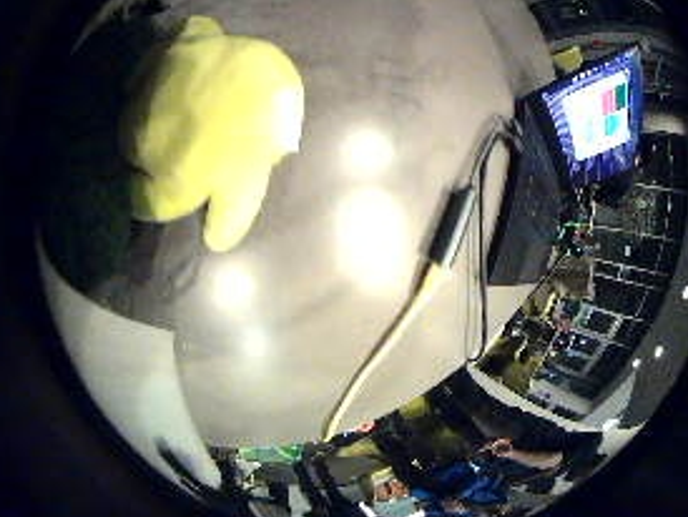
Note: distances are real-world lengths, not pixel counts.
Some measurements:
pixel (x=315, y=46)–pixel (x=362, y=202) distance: 101 mm.
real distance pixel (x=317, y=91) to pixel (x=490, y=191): 189 mm.
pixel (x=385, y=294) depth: 140 mm.
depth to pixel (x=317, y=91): 77 mm.
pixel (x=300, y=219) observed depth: 101 mm.
